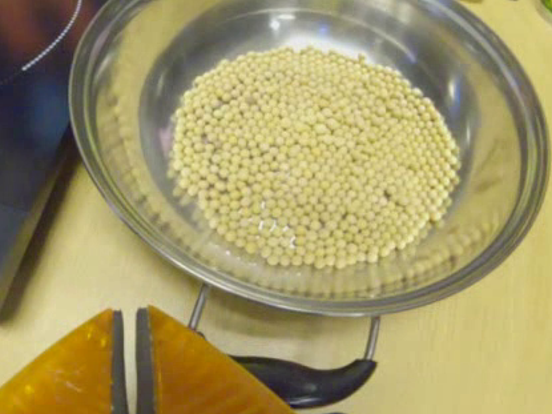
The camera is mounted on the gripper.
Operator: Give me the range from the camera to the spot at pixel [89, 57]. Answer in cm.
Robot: Maybe 20.9 cm.
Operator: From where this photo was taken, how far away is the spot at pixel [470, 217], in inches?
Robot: Maybe 9.4 in.
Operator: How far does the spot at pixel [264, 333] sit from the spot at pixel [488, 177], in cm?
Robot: Around 17.1 cm, point to point.
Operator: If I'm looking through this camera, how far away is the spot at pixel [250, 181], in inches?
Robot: About 9.9 in from the camera.
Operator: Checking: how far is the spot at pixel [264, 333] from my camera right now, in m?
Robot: It's about 0.225 m away.
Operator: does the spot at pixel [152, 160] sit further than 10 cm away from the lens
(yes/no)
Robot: yes
